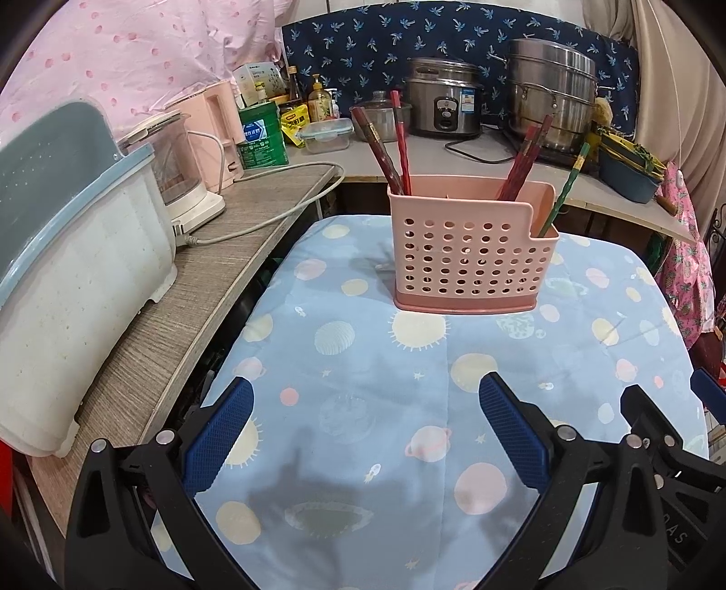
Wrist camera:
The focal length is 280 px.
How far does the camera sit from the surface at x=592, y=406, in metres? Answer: 0.204 metres
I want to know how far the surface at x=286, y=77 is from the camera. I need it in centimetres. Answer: 88.0 centimetres
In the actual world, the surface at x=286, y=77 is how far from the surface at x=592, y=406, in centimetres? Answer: 135.8 centimetres
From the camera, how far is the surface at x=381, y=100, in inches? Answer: 26.7 inches
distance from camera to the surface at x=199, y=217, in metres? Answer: 0.408 metres
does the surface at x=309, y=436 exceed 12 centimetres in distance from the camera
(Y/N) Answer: Y
